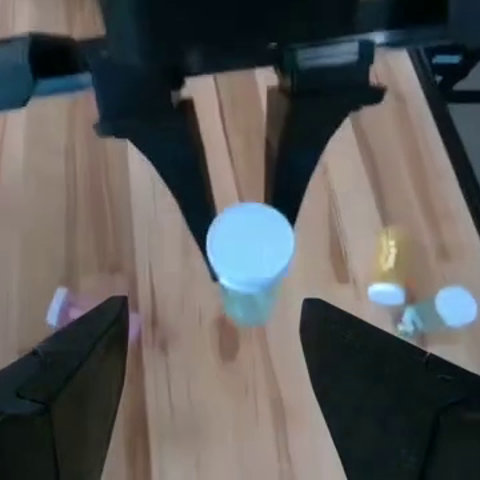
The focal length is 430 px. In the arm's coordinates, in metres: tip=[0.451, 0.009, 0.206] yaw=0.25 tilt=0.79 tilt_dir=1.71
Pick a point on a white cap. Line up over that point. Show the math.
White cap: pixel (251, 232)
Where the gripper would land: (163, 398)
Error right in the picture ~ 0.010 m
Error up in the picture ~ 0.026 m
Picture right, in the arm's axes = (cos(yaw), sin(yaw)) = (cos(0.25), sin(0.25)) = (0.969, 0.247)
Picture up, in the arm's axes = (-sin(yaw), cos(yaw)) = (-0.247, 0.969)
Move = error right * picture right + error up * picture up = 0.010 * (0.969, 0.247) + 0.026 * (-0.247, 0.969) = (0.003, 0.028) m
Target = tip + move = (0.451, 0.009) + (0.003, 0.028) = (0.454, 0.037) m
Length of the move = sqrt(0.003**2 + 0.028**2) = 0.028 m
Lined up before the move (within 0.02 m)? 0.028 >= 0.02, so no
